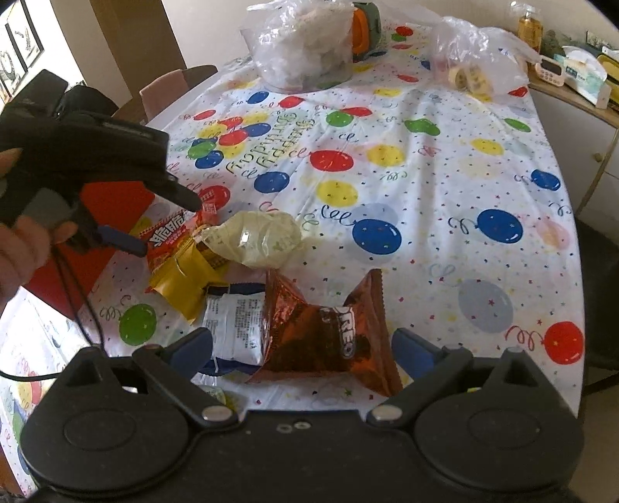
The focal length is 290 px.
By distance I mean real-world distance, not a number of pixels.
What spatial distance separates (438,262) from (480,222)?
0.225 ft

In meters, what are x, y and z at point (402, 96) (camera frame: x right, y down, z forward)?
(0.156, -0.265, 0.384)

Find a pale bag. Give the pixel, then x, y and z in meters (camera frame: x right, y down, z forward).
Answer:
(255, 236), at (-0.035, -0.019, 0.209)

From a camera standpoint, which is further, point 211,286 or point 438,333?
point 211,286

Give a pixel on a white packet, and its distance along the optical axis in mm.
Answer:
(232, 329), 202 mm

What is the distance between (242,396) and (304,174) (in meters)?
0.23

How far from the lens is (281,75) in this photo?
0.43 metres

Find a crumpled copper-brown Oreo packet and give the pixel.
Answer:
[329,333]

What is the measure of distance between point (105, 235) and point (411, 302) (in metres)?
0.26

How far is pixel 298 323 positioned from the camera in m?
0.16

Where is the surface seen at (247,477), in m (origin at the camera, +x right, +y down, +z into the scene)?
(-0.010, 0.037, 0.039)

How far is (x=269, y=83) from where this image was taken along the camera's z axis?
1.523 feet

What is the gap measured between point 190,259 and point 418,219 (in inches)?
7.93

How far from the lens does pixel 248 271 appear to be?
0.780 ft

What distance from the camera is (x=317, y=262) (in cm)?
24.3

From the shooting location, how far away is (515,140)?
29.5 cm

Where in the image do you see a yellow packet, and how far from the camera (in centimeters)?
[182, 279], 21.4 centimeters

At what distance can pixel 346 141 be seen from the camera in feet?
1.09

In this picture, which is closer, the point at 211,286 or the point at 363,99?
the point at 211,286

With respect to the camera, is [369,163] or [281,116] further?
[281,116]

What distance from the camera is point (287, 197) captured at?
0.29m
